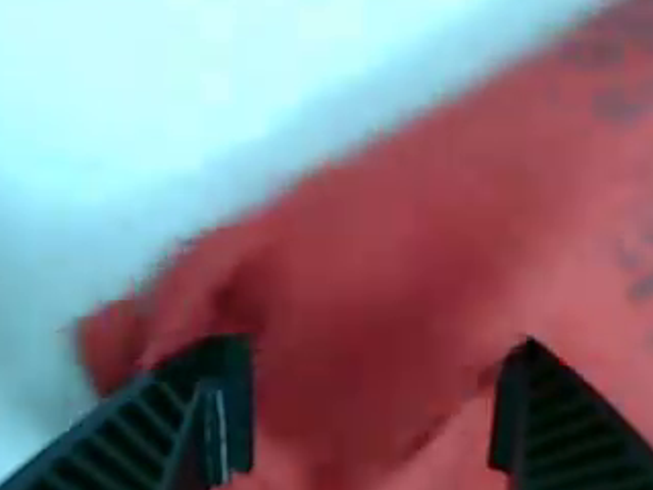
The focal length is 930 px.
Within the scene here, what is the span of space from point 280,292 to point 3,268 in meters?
0.038

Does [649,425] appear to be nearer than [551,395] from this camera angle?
No

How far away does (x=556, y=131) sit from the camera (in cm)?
12.2

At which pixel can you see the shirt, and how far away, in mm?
[627, 217], 131 mm

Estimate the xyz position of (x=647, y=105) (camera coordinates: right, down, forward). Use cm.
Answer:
(4.1, -1.8, 12.2)

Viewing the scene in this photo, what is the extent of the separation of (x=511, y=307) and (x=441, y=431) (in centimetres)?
2.5

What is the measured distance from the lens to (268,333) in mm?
135

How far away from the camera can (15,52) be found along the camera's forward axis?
0.106 m

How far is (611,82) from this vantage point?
119mm

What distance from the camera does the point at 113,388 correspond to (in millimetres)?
133

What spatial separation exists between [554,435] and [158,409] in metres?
0.047

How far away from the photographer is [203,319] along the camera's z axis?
0.425 feet

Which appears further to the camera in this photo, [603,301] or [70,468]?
[603,301]

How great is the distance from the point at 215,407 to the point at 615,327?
63 mm

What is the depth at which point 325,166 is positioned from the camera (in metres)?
0.120

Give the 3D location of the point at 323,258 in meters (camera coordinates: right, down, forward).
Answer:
(0.000, 0.002, 0.129)

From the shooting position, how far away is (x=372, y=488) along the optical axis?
149 millimetres

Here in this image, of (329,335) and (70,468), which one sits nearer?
(70,468)
